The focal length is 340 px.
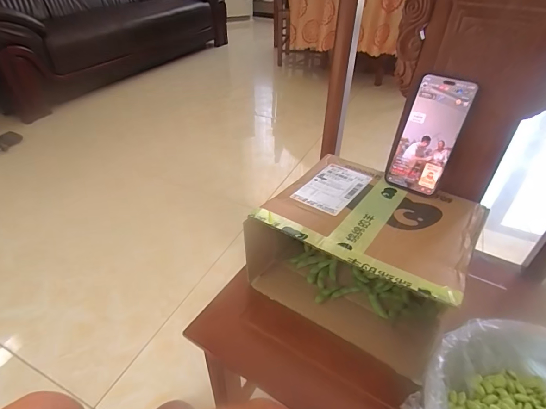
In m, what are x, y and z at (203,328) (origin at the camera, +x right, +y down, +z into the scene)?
(-0.092, 0.165, 0.445)

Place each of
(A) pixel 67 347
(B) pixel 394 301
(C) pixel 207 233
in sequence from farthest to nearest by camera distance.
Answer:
(C) pixel 207 233 > (A) pixel 67 347 > (B) pixel 394 301

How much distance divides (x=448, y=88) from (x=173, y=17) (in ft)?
8.088

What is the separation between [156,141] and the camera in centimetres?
197.4

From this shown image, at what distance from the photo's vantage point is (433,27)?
430 millimetres

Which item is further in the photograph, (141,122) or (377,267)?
(141,122)

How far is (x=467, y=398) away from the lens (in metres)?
0.359

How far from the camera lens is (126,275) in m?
1.047

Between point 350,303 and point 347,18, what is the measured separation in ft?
1.339

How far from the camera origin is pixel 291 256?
1.700 ft

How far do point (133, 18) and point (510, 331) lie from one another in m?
2.854

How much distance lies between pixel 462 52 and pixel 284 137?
5.117 ft

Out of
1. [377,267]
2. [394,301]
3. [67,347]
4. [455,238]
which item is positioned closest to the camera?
[377,267]

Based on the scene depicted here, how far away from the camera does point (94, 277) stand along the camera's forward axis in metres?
1.039

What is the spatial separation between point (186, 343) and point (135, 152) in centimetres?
136.7

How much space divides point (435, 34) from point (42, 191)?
1578mm

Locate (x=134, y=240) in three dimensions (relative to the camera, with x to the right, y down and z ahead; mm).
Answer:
(-478, 124, 1157)

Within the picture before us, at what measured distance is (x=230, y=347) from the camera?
44.6 centimetres

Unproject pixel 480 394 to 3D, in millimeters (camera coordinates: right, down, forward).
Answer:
(225, 207, 364)

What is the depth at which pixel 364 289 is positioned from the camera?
1.583ft

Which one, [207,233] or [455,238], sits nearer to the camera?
[455,238]

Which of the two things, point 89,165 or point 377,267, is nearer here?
point 377,267

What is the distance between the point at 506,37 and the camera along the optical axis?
400mm
